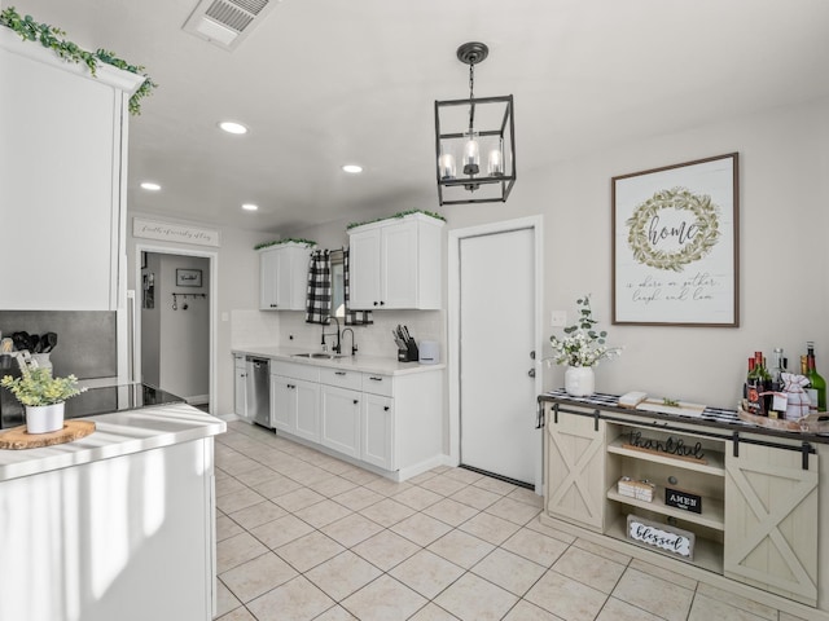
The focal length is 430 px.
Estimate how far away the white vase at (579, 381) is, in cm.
277.7
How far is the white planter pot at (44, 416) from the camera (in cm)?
144.2
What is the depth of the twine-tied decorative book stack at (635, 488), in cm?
251.2
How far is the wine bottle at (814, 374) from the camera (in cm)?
211.9
